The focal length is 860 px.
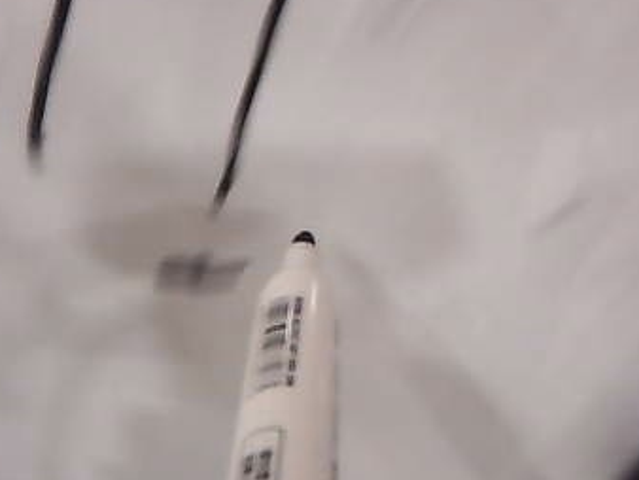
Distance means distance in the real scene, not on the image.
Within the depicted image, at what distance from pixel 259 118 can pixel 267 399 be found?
0.246ft

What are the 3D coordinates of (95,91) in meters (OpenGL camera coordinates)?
(-0.046, 0.031, -0.184)

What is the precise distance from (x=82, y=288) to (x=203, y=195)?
4.3cm

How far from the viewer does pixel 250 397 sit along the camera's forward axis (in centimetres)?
12.4

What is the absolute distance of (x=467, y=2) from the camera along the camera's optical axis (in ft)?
0.520

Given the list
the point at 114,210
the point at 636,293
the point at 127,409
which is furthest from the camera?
the point at 127,409

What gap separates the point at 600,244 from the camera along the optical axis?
0.569ft

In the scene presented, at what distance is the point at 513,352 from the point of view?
0.622ft

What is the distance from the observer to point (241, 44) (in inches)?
6.77

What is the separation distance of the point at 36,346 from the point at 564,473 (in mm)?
136

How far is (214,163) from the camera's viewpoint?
18.5cm

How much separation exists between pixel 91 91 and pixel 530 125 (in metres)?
0.090

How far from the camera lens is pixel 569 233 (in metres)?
0.174

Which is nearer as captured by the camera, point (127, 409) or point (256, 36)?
point (256, 36)

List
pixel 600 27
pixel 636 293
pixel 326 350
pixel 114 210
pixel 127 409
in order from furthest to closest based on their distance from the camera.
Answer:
pixel 127 409 > pixel 114 210 > pixel 636 293 > pixel 600 27 > pixel 326 350

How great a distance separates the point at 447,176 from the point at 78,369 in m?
0.110

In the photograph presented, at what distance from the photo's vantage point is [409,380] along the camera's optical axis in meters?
0.200

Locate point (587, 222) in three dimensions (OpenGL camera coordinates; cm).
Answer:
(5.4, 0.4, -17.2)

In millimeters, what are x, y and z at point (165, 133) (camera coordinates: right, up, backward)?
(-32, 22, -185)

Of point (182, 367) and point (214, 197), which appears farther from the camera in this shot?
point (182, 367)

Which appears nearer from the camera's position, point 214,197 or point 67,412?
point 214,197

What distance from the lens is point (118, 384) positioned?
22.1 centimetres

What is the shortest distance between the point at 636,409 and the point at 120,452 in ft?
0.441
